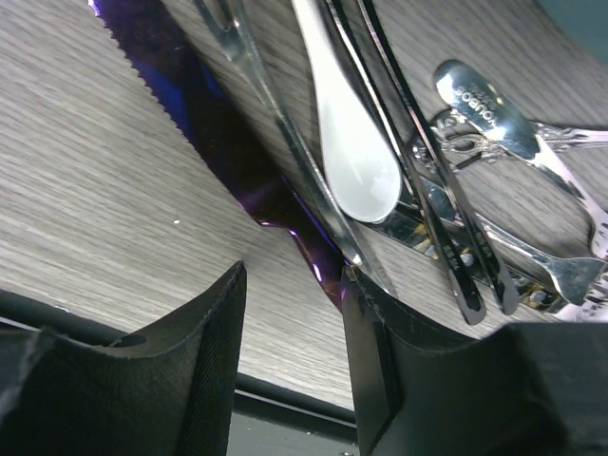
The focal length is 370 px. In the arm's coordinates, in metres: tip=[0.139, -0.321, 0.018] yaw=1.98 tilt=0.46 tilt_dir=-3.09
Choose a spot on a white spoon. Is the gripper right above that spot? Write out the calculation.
White spoon: at (359, 161)
Spot straight below the gripper: (294, 267)
Offset right in the image ≈ 0.021 m
Offset up in the image ≈ 0.048 m
Image right, in the arm's axes = (cos(yaw), sin(yaw)) = (cos(1.98), sin(1.98)) = (-0.398, 0.917)
Image up, in the arm's axes = (-sin(yaw), cos(yaw)) = (-0.917, -0.398)
Move = offset right × image right + offset up × image up = 0.021 × (-0.398, 0.917) + 0.048 × (-0.917, -0.398) = (-0.052, 0.000) m
Goal = tip + move = (0.139, -0.321) + (-0.052, 0.000) = (0.087, -0.321) m
Distance to move = √((-0.052)² + 0.000²) = 0.052 m
Lined up (within 0.02 m)? 0.052 ≥ 0.02, so no
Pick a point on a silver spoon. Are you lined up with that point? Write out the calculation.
Silver spoon: at (463, 87)
Spot straight below the gripper: (294, 267)
Offset right in the image ≈ 0.060 m
Offset up in the image ≈ 0.070 m
Image right, in the arm's axes = (cos(yaw), sin(yaw)) = (cos(1.98), sin(1.98)) = (-0.398, 0.917)
Image up, in the arm's axes = (-sin(yaw), cos(yaw)) = (-0.917, -0.398)
Move = offset right × image right + offset up × image up = 0.060 × (-0.398, 0.917) + 0.070 × (-0.917, -0.398) = (-0.088, 0.027) m
Goal = tip + move = (0.139, -0.321) + (-0.088, 0.027) = (0.051, -0.294) m
Distance to move = √((-0.088)² + 0.027²) = 0.092 m
Lined up (within 0.02 m)? 0.092 ≥ 0.02, so no
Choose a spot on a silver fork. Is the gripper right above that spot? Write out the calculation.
Silver fork: at (235, 38)
Spot straight below the gripper: (294, 267)
Offset right in the image ≈ -0.018 m
Offset up in the image ≈ 0.085 m
Image right, in the arm's axes = (cos(yaw), sin(yaw)) = (cos(1.98), sin(1.98)) = (-0.398, 0.917)
Image up, in the arm's axes = (-sin(yaw), cos(yaw)) = (-0.917, -0.398)
Move = offset right × image right + offset up × image up = -0.018 × (-0.398, 0.917) + 0.085 × (-0.917, -0.398) = (-0.071, -0.050) m
Goal = tip + move = (0.139, -0.321) + (-0.071, -0.050) = (0.068, -0.371) m
Distance to move = √((-0.071)² + (-0.050)²) = 0.087 m
Lined up (within 0.02 m)? 0.087 ≥ 0.02, so no
